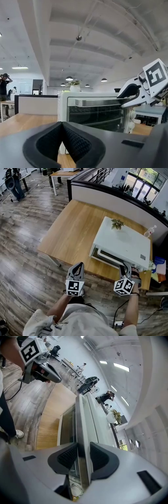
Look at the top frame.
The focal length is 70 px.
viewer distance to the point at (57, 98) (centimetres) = 83
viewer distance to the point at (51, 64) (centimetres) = 463
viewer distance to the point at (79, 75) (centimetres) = 653
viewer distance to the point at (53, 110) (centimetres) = 78
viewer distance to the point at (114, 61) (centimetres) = 519
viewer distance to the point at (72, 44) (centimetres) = 329
